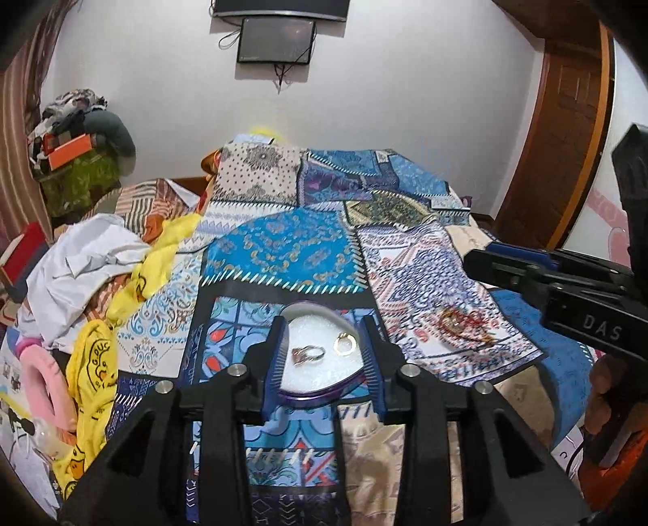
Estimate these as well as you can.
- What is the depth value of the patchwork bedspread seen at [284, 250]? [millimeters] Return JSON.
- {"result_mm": 361}
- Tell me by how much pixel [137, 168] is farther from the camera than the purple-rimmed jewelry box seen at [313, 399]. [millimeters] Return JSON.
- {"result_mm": 1041}
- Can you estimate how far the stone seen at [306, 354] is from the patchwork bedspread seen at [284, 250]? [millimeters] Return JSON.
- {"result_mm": 182}
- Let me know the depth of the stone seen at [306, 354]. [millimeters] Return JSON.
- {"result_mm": 215}
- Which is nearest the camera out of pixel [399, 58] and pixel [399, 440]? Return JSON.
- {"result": "pixel [399, 440]"}
